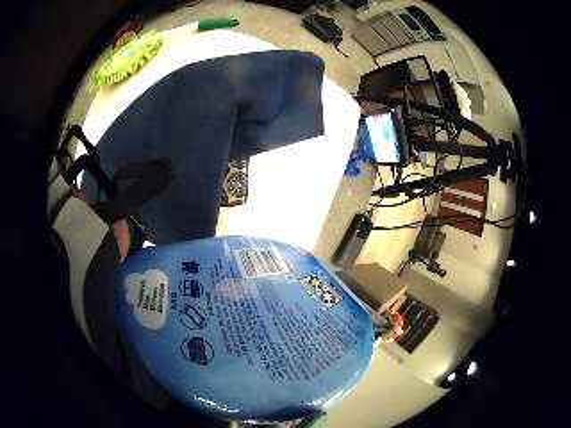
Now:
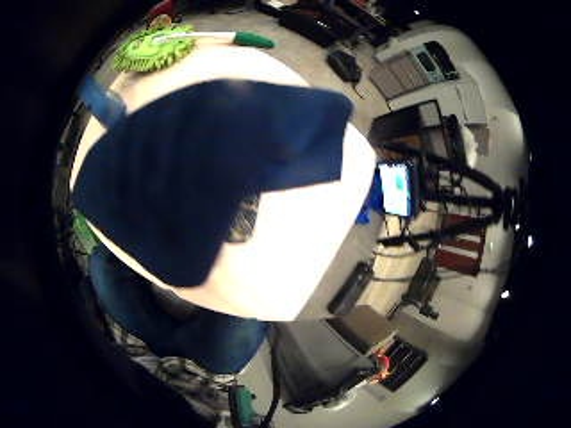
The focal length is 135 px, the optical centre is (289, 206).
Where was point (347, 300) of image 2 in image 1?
[349, 250]
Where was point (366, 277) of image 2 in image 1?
[366, 228]
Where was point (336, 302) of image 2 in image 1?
[339, 253]
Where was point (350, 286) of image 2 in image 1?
[351, 236]
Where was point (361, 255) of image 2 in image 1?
[357, 207]
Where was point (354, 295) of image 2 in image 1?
[356, 244]
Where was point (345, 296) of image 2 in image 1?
[347, 246]
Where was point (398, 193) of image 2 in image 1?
[386, 142]
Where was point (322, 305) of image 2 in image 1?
[326, 257]
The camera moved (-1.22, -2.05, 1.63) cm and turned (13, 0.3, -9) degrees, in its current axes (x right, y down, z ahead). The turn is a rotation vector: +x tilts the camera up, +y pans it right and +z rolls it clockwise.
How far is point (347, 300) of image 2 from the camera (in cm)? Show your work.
Match in image 1: (349, 250)
Lens distortion: too large to triangulate
Estimated depth ≈ 25.7 cm
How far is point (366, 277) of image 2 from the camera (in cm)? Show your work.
Match in image 1: (366, 228)
Lens distortion: too large to triangulate
Estimated depth ≈ 27.6 cm
